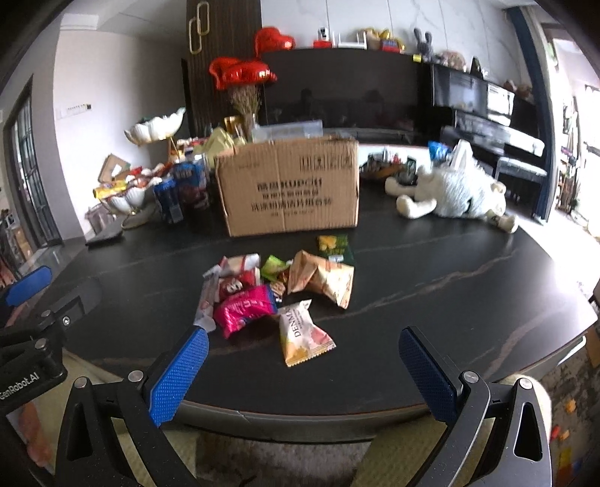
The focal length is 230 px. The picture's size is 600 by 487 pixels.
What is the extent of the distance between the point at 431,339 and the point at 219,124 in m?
2.023

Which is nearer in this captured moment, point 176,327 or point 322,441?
point 322,441

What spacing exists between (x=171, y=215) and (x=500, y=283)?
2.165 ft

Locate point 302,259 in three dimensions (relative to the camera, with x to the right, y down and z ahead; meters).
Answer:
(-0.002, 0.002, 0.294)

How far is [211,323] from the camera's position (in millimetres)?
243

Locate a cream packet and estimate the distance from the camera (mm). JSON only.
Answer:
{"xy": [302, 335], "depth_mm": 219}

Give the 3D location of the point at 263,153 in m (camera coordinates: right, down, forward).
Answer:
(-0.062, -0.158, 0.323)

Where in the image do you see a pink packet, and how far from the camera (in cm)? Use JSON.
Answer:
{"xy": [243, 309], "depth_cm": 23.3}

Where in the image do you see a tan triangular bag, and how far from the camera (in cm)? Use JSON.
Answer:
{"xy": [322, 279], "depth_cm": 26.3}

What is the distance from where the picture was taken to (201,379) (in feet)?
0.635

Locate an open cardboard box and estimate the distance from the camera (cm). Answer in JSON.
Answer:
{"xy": [288, 187], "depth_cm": 35.7}

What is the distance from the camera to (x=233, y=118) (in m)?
1.499

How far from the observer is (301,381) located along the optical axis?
0.194m

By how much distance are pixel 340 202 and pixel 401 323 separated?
223 millimetres

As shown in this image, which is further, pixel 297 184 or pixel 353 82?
pixel 353 82

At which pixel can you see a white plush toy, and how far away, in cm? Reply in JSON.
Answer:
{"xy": [457, 187], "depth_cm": 39.0}

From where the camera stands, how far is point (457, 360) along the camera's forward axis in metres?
0.185

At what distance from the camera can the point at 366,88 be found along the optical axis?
4.425 ft

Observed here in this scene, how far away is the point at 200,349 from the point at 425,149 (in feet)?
5.694

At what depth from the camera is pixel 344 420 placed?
0.163 m

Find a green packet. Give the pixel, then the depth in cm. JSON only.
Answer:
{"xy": [333, 245], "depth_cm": 35.0}

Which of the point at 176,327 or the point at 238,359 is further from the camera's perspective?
the point at 176,327

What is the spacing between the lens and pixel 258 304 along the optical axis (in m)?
0.238
